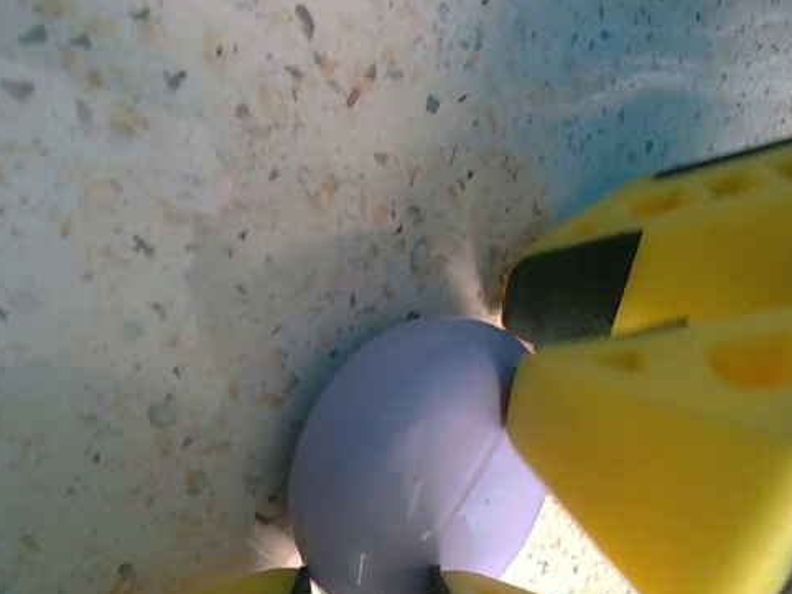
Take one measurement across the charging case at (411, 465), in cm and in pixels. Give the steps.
Actual size ≈ 3.9 cm
Edges: (395, 326), (427, 590)
Apparent size = sqrt((427 - 395)^2 + (590 - 326)^2) = 266 px
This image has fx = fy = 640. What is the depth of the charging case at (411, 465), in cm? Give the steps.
Depth = focal length * actual size / apparent size = 640 * 3.9 / 266 = 9.4 cm
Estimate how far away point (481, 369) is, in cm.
9.4
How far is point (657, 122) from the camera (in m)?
0.15
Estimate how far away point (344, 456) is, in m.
0.09
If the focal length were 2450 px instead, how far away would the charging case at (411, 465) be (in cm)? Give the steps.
Depth = focal length * actual size / apparent size = 2450 * 3.9 / 266 = 35.9 cm
